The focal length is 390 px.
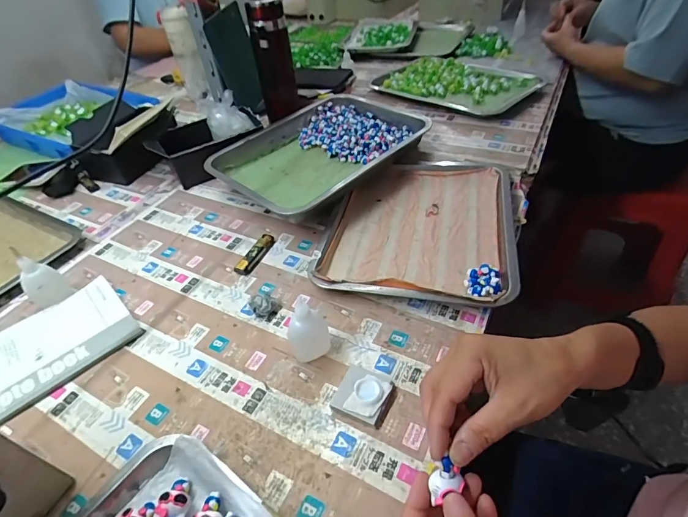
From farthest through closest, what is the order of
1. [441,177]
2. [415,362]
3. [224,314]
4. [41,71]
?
[41,71] → [441,177] → [224,314] → [415,362]

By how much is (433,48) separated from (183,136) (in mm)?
718

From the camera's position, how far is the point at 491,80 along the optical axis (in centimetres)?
81.1

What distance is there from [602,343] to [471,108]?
0.543 m

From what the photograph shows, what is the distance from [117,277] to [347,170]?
0.393 metres

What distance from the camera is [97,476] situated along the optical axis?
361 mm

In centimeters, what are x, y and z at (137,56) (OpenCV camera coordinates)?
(-62.1, -60.8, 116.0)

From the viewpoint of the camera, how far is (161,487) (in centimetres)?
34.4

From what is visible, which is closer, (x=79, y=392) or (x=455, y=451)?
(x=455, y=451)

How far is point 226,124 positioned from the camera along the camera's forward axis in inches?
26.81

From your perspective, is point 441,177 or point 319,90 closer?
point 441,177

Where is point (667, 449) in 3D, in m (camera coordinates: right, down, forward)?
(0.785, 0.463, 0.936)

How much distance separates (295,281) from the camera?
527 millimetres

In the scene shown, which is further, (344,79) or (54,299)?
(344,79)

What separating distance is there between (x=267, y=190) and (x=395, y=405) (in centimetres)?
42.9

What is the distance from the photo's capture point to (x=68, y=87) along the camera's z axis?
95.4cm

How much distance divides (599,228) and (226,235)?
1226 millimetres

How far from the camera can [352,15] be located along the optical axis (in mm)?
1167

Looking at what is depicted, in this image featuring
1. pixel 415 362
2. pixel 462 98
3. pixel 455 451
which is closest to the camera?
pixel 455 451

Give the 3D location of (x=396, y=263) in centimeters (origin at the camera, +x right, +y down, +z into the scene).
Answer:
(7.1, 0.6, 52.7)

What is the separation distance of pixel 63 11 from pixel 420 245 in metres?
1.824

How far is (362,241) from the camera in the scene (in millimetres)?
567

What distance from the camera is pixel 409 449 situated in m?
0.353
